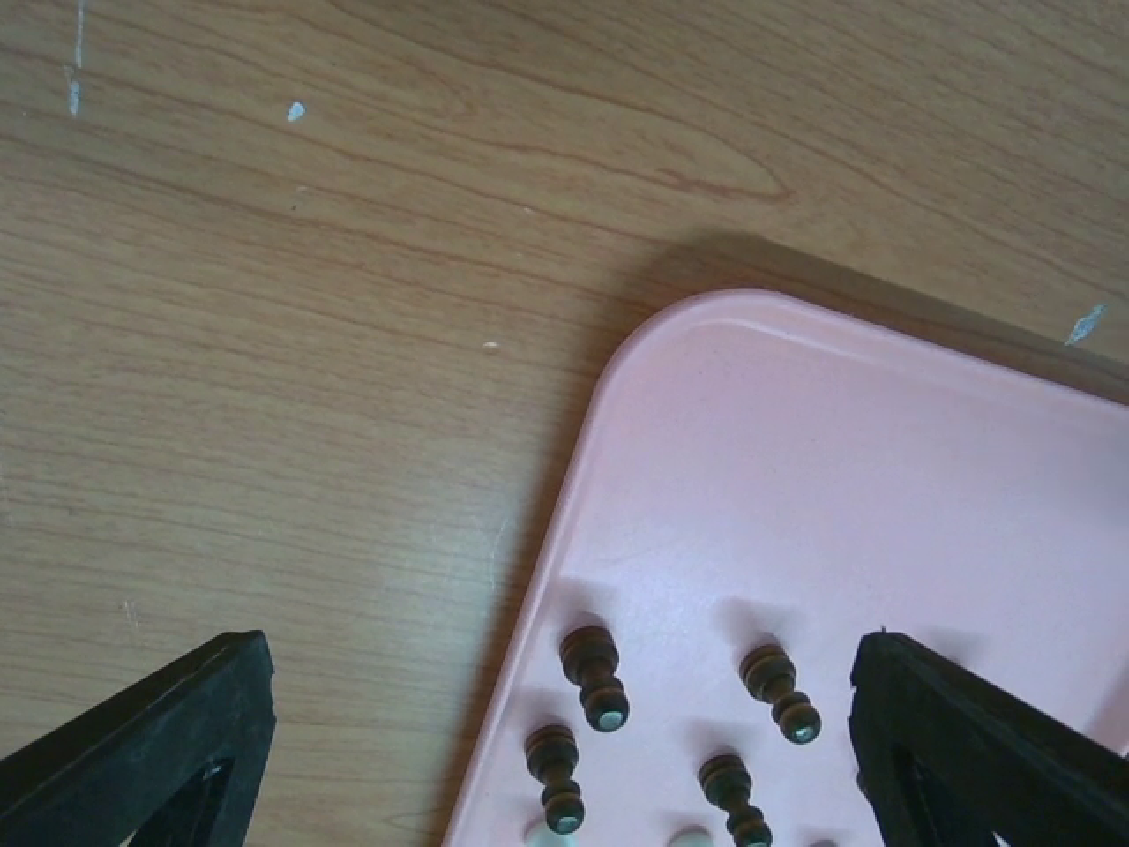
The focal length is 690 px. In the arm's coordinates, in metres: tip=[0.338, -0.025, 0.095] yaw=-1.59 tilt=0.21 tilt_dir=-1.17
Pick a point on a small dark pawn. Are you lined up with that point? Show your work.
Small dark pawn: at (590, 657)
Spot straight below the gripper: (499, 454)
Error right in the picture: about 0.021 m
Error up in the picture: about -0.056 m
Picture right, in the arm's axes = (cos(yaw), sin(yaw)) = (cos(-1.59), sin(-1.59)) = (-0.019, -1.000)
Picture up, in the arm's axes = (-sin(yaw), cos(yaw)) = (1.000, -0.019)
Move = error right * picture right + error up * picture up = 0.021 * (-0.019, -1.000) + (-0.056) * (1.000, -0.019) = (-0.056, -0.020) m
New position = tip + move = (0.338, -0.025) + (-0.056, -0.020) = (0.282, -0.045) m
Distance to move = sqrt((-0.056)^2 + (-0.020)^2) = 0.059 m
Lined up (within 0.02 m)? 0.059 >= 0.02, so no
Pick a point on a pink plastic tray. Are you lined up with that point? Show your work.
Pink plastic tray: at (801, 475)
Spot straight below the gripper: (499, 454)
Error right in the picture: about 0.080 m
Error up in the picture: about -0.011 m
Picture right, in the arm's axes = (cos(yaw), sin(yaw)) = (cos(-1.59), sin(-1.59)) = (-0.019, -1.000)
Picture up, in the arm's axes = (-sin(yaw), cos(yaw)) = (1.000, -0.019)
Move = error right * picture right + error up * picture up = 0.080 * (-0.019, -1.000) + (-0.011) * (1.000, -0.019) = (-0.013, -0.080) m
New position = tip + move = (0.338, -0.025) + (-0.013, -0.080) = (0.325, -0.105) m
Distance to move = sqrt((-0.013)^2 + (-0.080)^2) = 0.081 m
Lined up (within 0.02 m)? 0.081 >= 0.02, so no
